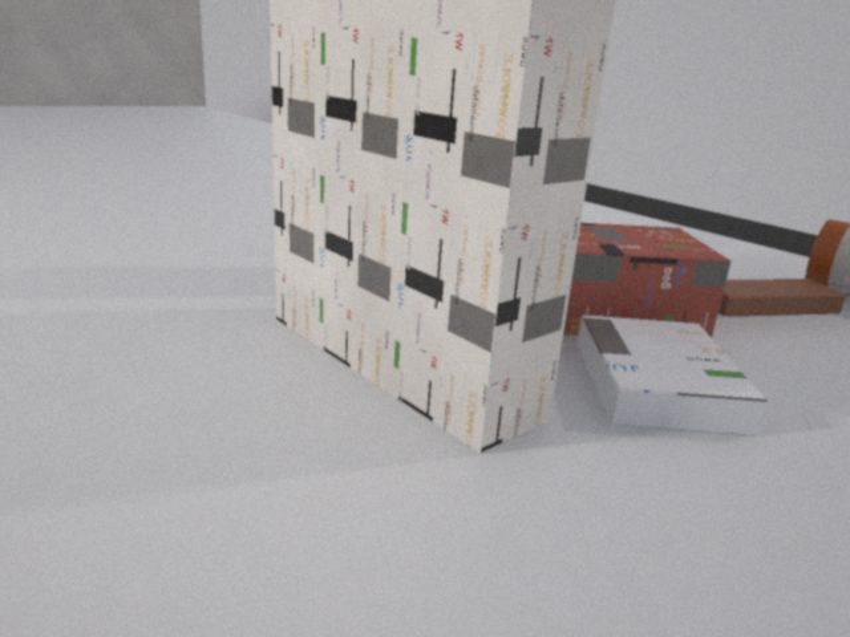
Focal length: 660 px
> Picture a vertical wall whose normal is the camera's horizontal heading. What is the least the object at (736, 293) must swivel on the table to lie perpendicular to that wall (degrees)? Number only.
76
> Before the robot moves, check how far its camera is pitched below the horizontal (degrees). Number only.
22
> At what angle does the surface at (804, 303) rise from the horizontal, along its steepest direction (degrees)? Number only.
89
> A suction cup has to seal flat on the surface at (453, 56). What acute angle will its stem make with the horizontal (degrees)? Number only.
0
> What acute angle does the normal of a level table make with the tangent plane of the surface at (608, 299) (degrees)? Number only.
0
